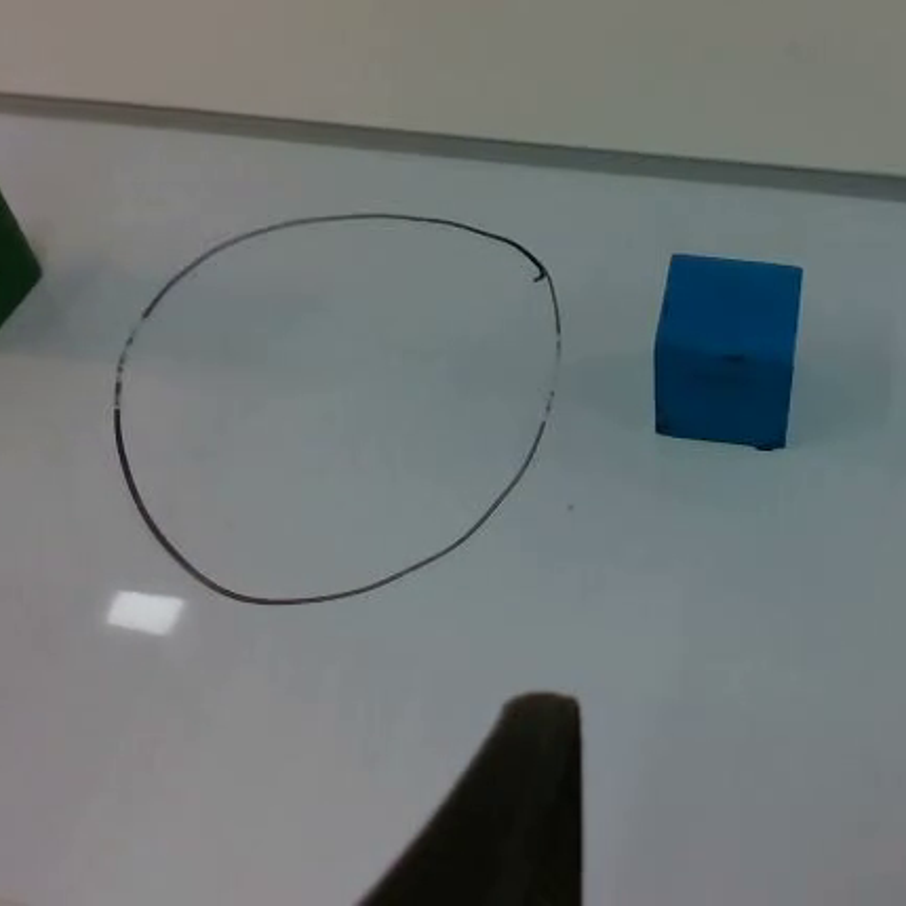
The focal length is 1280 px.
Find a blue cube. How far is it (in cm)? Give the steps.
Position in the image: (730, 310)
Edges: (716, 441), (734, 261)
Span in the image = √((734 − 716)² + (441 − 261)²) = 181 px
Physical span ≈ 6.6 cm
Depth = focal length × physical span ÷ span in the image = 1280 × 6.6 ÷ 181 = 46.7 cm
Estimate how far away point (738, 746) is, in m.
0.40
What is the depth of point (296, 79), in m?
0.66
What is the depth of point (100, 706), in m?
0.42
